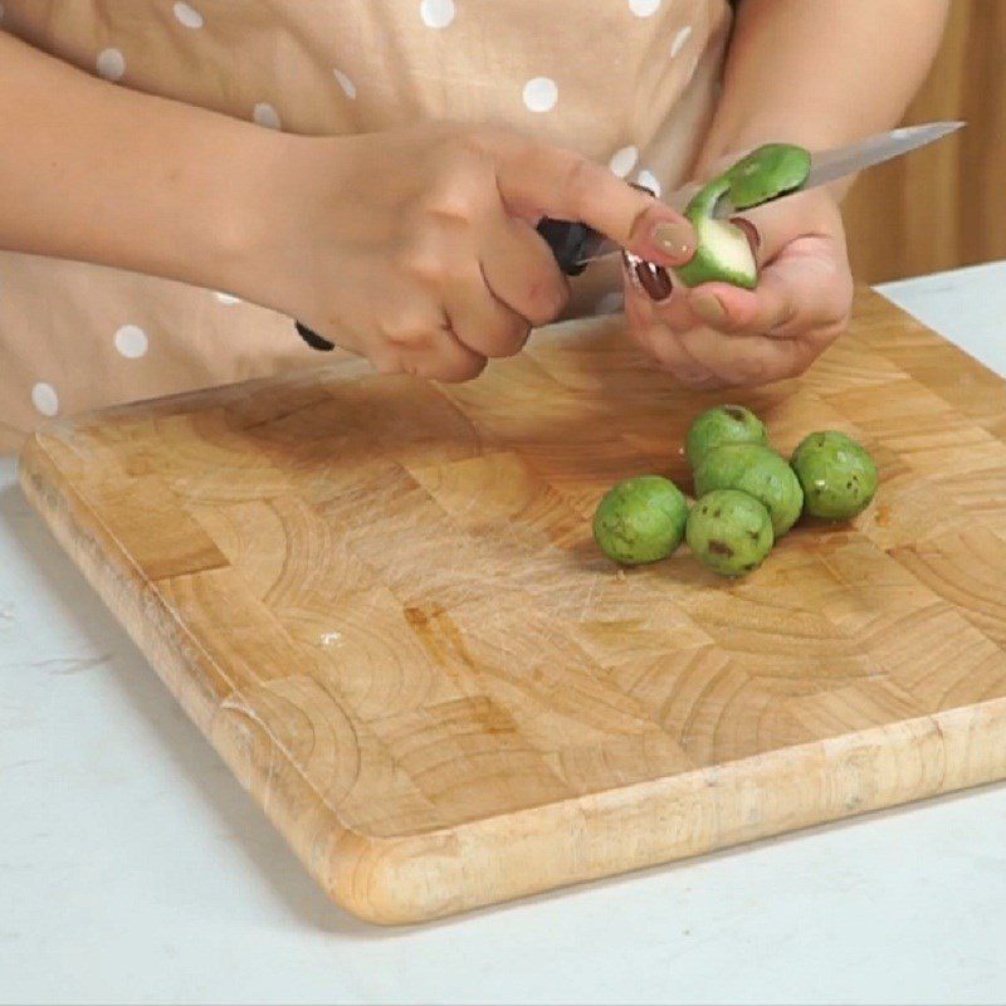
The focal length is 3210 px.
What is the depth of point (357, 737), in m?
1.000
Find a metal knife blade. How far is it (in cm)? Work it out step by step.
Pixel: (825, 167)
Endpoints: (580, 262), (961, 122)
Size in pixels = √((961 − 580)² + (262 − 122)²) = 406 px
Real size ≈ 14.2 cm
Distance = focal length × real size ÷ size in pixels = 3210 × 14.2 ÷ 406 = 112.3 cm
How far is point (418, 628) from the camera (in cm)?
105.9
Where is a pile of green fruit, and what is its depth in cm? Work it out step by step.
Pixel: (735, 496)
Endpoints: (594, 531), (870, 458)
Size in pixels = √((870 − 594)² + (531 − 458)²) = 285 px
Real size ≈ 9.8 cm
Distance = focal length × real size ÷ size in pixels = 3210 × 9.8 ÷ 285 = 110.4 cm
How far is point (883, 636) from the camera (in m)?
1.050
